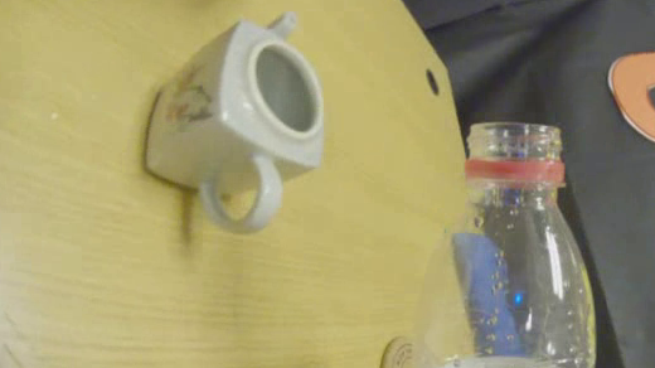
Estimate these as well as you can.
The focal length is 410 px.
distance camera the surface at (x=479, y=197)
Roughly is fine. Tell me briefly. Depth: 11 cm.
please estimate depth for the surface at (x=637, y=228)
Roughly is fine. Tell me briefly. 54 cm or so.
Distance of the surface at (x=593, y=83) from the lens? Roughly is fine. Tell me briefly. It's 64 cm away.
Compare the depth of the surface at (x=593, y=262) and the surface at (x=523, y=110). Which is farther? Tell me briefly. That would be the surface at (x=523, y=110).
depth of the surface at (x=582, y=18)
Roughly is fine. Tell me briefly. 68 cm, roughly.
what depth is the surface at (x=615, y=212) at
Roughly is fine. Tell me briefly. 57 cm.
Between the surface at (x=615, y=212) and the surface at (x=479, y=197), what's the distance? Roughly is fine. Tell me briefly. approx 63 cm
